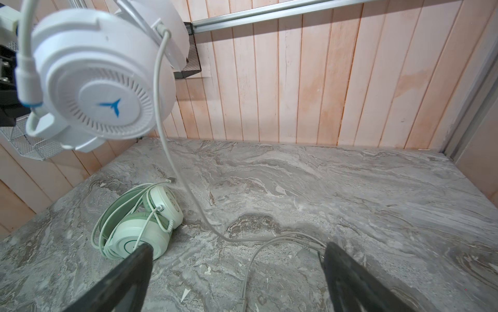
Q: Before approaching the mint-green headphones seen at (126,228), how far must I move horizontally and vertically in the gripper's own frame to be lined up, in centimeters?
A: 19.3 centimeters to the left, 16.6 centimeters down
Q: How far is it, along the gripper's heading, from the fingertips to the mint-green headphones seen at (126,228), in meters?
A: around 0.162 meters
